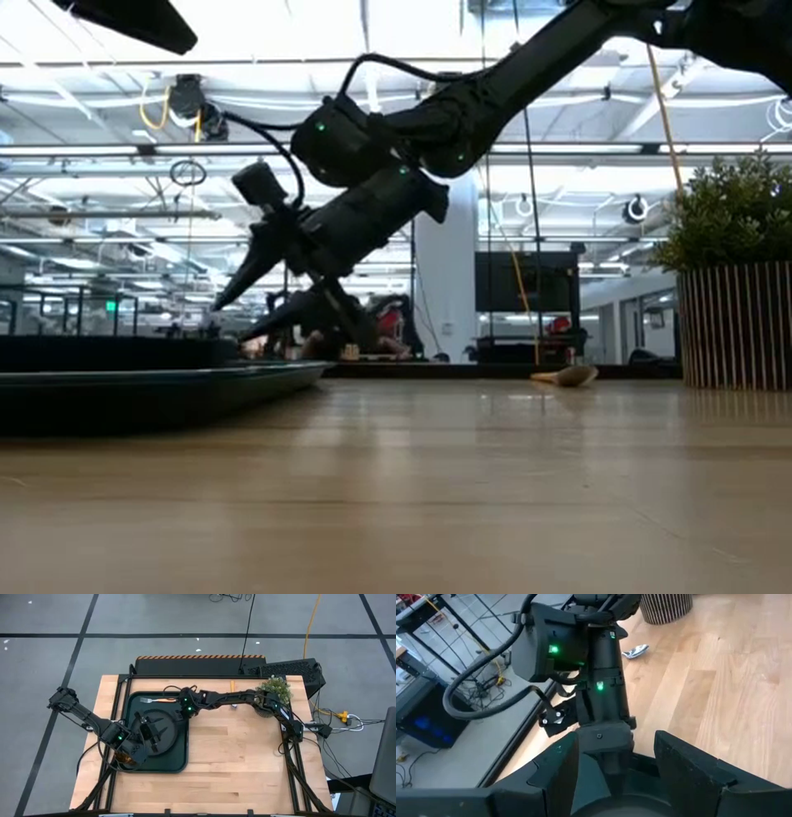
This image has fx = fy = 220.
Q: Of the spot at pixel x=453, y=631 and the spoon seen at x=636, y=650, which lies nearer to the camera?
A: spoon seen at x=636, y=650
Q: Tell which is farther away: the spot at pixel x=647, y=596 or the spot at pixel x=412, y=626.
A: spot at pixel x=412, y=626
Q: What's the distance between the spoon seen at x=636, y=650 and the spot at pixel x=770, y=633, in m? Digits only.
A: 0.27
Q: The spot at pixel x=412, y=626 and the spot at pixel x=447, y=648: distance, in m? Digits only.
A: 0.83
Q: Which is the closer of the two, the spot at pixel x=447, y=648 or the spot at pixel x=712, y=636?
A: spot at pixel x=712, y=636
Q: Estimate depth: the spot at pixel x=456, y=723. I need it in m. Digits only.
A: 2.56
